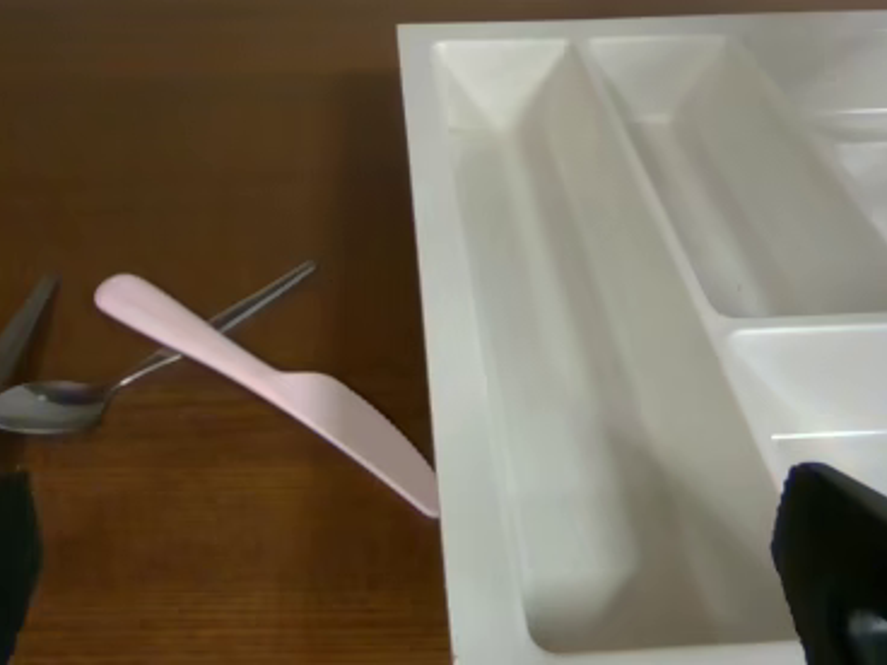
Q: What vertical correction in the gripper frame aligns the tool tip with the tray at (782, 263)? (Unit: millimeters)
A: down 91 millimeters
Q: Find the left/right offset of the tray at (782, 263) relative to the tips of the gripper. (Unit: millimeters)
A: right 163 millimeters
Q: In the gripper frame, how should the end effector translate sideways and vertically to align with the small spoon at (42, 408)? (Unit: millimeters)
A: left 132 millimeters and down 107 millimeters
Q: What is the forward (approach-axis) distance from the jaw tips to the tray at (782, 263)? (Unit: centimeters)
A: approximately 23.1 centimeters
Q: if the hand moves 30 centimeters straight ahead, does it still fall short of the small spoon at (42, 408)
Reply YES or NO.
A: NO
